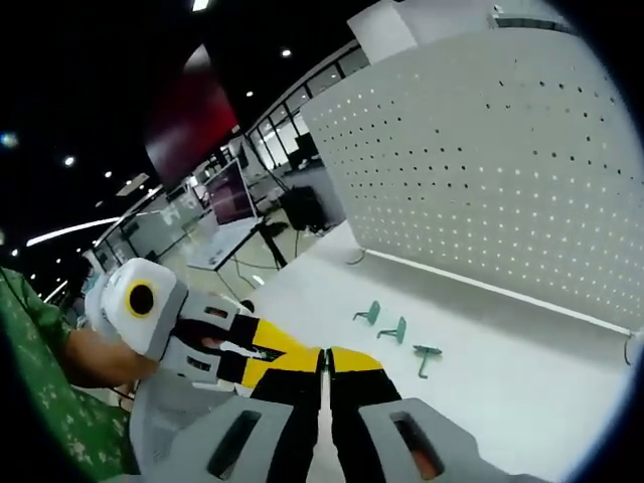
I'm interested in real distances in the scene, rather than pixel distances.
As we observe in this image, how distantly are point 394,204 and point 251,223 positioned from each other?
54.8cm

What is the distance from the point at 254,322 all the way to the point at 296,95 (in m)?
5.186

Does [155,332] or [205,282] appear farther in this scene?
[205,282]

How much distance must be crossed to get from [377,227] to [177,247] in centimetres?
646.4

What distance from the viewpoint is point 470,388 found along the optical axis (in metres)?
0.176

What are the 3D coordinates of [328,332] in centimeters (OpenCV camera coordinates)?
(0.6, 15.0, 36.2)

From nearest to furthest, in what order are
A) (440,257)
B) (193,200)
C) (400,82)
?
(400,82) < (440,257) < (193,200)

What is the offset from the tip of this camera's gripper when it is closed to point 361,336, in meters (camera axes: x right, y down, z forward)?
(0.049, 0.089, 0.200)

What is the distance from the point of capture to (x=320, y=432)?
8.17 inches

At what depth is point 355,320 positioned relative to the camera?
361 mm

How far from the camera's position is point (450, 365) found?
0.715ft

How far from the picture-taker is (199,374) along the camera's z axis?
0.373 ft

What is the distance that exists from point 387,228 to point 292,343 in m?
0.334

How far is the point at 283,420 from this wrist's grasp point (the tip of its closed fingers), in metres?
0.085

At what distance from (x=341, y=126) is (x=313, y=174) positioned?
7.177ft

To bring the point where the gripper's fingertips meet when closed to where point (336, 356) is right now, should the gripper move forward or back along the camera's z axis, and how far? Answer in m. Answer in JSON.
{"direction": "back", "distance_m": 0.035}

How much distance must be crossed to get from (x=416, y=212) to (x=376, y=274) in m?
0.165

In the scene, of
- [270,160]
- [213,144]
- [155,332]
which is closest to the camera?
[155,332]

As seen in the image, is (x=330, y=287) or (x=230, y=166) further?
(x=230, y=166)

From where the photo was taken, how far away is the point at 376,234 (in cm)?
45.0

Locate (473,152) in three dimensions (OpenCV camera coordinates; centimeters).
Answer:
(17.9, -11.7, 19.1)

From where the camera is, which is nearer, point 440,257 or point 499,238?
point 499,238

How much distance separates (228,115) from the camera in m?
0.458

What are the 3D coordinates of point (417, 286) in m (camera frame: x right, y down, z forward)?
(0.170, 0.069, 0.365)

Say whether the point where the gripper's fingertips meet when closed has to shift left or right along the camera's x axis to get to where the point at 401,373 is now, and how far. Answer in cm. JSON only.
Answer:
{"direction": "right", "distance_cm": 9.4}

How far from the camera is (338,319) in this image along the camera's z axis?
1.246 feet

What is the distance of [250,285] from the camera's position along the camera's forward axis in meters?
2.431
